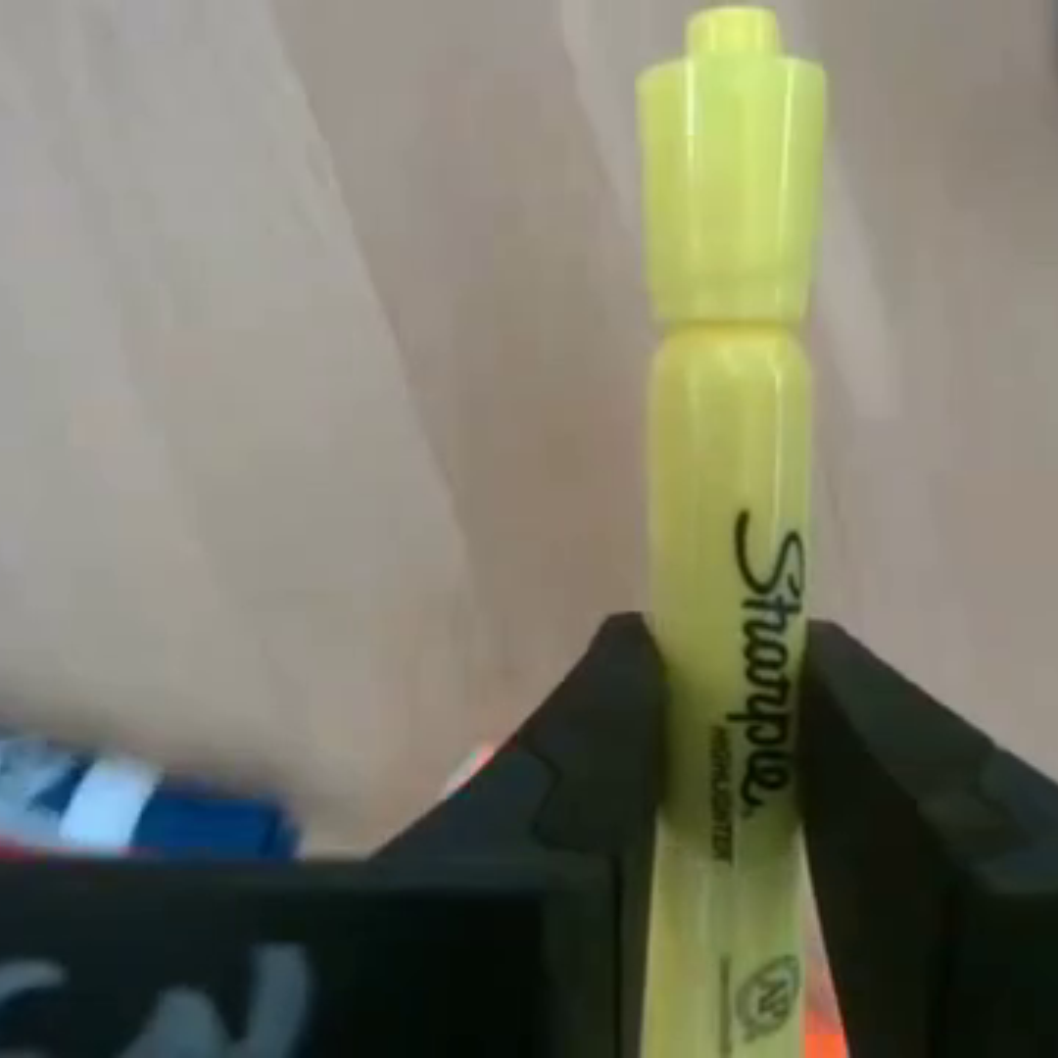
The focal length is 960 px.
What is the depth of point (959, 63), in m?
0.193
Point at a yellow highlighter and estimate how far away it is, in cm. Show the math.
Pixel: (736, 98)
Edges: (650, 533), (806, 533)
Span in pixels = 806 − 650 = 156 px
Actual span ≈ 1.5 cm
Depth = focal length × actual span / span in pixels = 960 × 1.5 / 156 = 9.2 cm
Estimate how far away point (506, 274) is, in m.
0.186
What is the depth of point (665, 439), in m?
0.094
